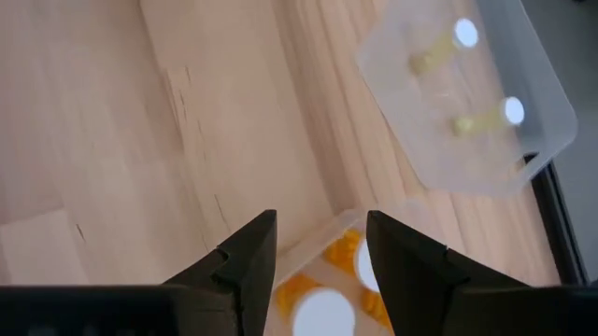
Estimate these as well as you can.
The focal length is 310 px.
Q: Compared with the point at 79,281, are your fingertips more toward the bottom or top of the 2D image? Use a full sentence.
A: The fingertips are nearer the top of the 2D image than the point at 79,281.
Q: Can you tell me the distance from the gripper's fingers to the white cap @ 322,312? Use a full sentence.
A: Right now, the white cap @ 322,312 is 0.12 m from the gripper tips.
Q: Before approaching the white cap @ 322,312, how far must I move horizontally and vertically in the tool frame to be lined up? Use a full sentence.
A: The in-plane displacement from the gripper axis to the white cap @ 322,312 amounts to 0.01 m to the right and 0.11 m down.
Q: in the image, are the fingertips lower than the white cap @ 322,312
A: No.
